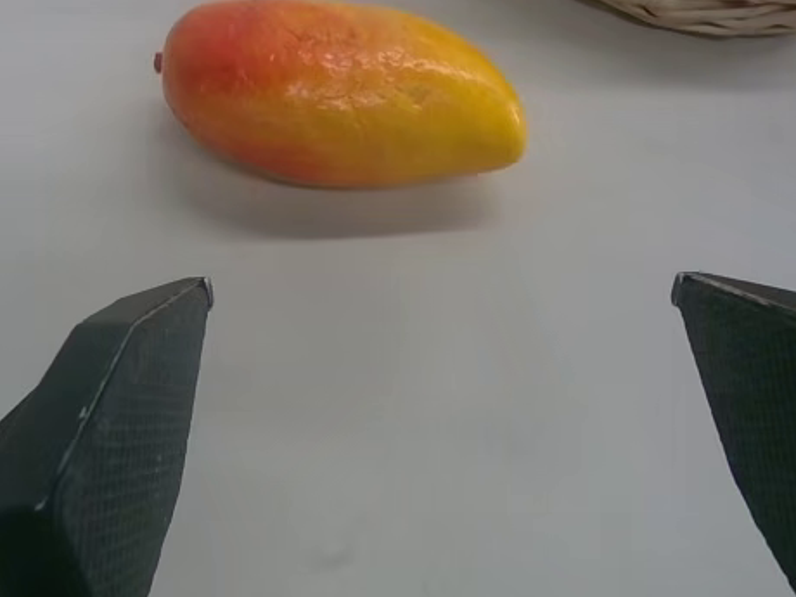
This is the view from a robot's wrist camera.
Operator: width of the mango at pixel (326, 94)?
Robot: 5.5 cm
